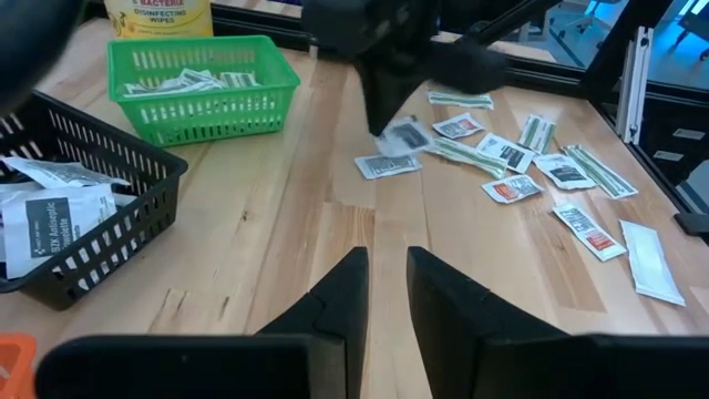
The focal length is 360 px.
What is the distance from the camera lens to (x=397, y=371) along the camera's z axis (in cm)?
21.3

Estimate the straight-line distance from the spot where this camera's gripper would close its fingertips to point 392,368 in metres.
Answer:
0.132

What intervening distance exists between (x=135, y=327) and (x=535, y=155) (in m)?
0.404

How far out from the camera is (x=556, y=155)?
1.339 ft

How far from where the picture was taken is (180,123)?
31.1cm

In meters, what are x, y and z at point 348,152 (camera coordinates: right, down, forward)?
(-0.009, -0.051, 0.361)

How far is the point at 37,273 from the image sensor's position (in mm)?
172

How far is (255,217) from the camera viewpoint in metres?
0.283

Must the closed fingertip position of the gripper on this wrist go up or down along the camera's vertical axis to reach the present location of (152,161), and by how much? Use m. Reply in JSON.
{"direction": "up", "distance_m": 0.048}

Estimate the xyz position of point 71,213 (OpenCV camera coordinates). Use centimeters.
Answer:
(-18.3, 0.7, 22.8)

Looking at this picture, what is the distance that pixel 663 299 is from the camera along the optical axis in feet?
0.919

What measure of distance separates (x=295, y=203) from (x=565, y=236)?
240 millimetres

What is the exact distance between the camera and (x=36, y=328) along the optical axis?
201 mm

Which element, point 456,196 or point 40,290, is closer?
point 40,290

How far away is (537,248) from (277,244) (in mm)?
215

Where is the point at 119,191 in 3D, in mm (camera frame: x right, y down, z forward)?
(-177, -9, 264)

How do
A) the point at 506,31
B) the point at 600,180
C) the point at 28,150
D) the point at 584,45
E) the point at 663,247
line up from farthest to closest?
the point at 584,45, the point at 506,31, the point at 600,180, the point at 663,247, the point at 28,150

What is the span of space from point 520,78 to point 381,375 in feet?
1.587

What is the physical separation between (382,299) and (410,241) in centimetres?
6.1

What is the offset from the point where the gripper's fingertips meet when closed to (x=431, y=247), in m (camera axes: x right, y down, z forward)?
(0.049, 0.017, 0.177)

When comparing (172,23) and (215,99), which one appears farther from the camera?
(172,23)

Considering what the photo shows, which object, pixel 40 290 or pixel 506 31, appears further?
pixel 506 31

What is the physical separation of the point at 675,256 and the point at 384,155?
27.9 cm

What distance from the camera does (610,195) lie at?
0.370 meters

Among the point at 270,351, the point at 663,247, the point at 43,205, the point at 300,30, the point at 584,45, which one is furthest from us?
the point at 584,45

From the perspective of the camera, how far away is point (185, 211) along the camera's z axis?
27.7cm

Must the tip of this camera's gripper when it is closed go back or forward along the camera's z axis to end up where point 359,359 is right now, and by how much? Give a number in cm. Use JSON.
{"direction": "back", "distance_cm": 3.3}
